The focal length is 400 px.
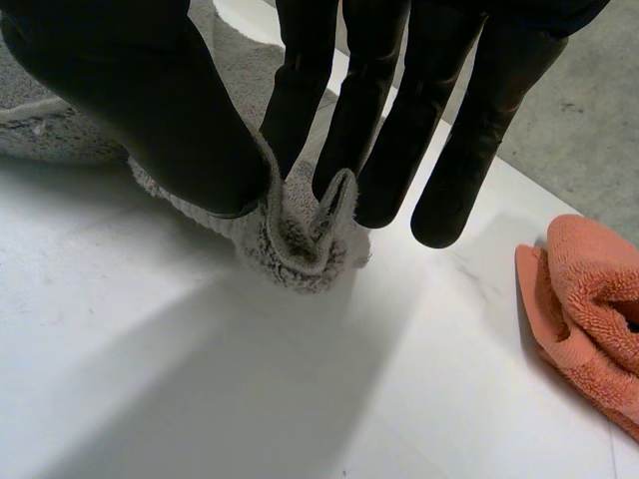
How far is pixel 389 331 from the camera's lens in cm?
20.8

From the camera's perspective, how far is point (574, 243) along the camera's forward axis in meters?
0.28

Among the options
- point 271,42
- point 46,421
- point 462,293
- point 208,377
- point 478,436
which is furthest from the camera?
point 271,42

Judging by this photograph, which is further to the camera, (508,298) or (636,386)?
(508,298)

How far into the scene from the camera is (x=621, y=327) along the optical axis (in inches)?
8.17

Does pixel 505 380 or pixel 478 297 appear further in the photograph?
pixel 478 297

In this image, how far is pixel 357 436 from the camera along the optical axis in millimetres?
155

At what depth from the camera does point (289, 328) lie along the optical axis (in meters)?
0.18

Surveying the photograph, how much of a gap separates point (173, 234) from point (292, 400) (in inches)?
3.83

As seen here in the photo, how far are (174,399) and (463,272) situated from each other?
0.721ft

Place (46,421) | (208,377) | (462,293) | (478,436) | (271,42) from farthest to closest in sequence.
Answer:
(271,42) > (462,293) > (478,436) > (208,377) > (46,421)

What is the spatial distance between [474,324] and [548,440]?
0.230 feet

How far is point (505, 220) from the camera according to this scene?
0.41 m

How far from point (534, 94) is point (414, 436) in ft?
1.81

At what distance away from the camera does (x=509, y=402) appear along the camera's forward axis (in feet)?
0.68

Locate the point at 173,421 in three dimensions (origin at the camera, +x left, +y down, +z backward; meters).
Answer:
(0.048, 0.062, -0.130)

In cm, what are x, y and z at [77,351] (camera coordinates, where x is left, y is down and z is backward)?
(8.2, 4.0, -13.4)

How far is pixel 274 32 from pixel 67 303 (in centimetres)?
52.2

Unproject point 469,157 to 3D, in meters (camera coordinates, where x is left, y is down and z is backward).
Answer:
(-0.045, -0.023, -0.115)

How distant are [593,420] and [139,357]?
24.7 cm

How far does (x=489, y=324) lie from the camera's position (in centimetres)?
25.2

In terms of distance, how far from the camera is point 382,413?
0.17m

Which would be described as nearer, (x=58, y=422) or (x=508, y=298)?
(x=58, y=422)
